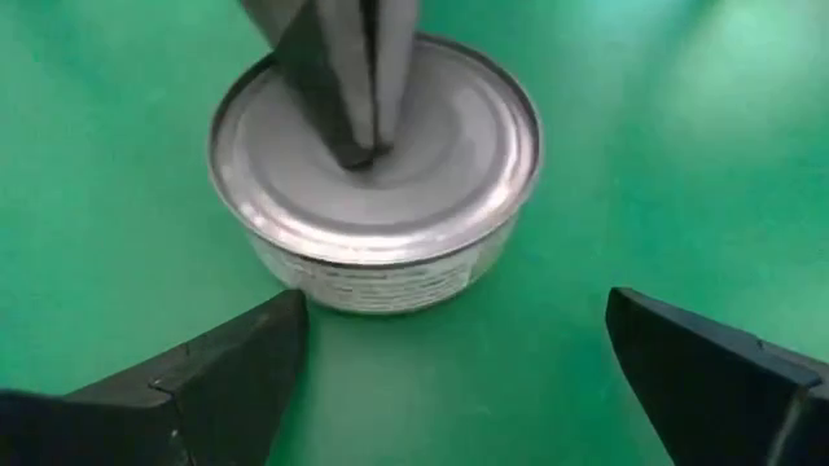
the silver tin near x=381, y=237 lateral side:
left
